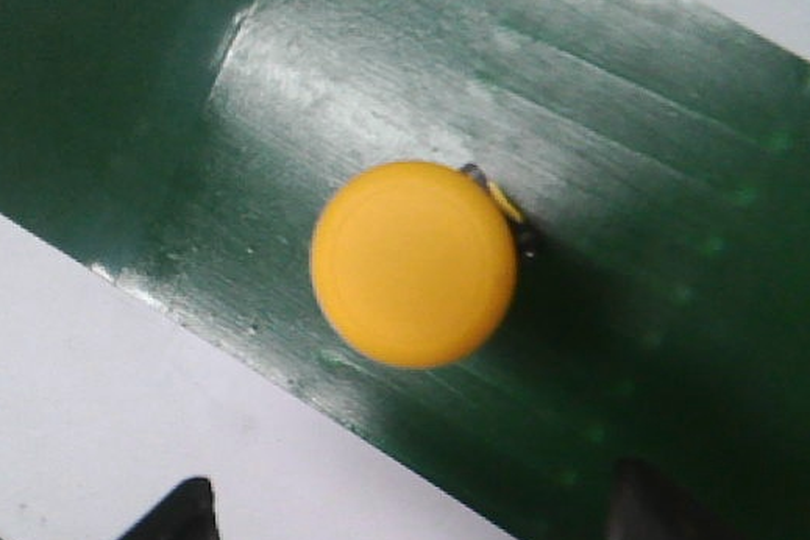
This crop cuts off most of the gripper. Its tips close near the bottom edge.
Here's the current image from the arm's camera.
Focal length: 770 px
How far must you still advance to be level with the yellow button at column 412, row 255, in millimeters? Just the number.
36
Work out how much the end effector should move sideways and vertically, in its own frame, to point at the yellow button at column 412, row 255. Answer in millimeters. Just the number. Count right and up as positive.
(-2, 33)
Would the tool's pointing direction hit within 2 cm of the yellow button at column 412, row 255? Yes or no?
No
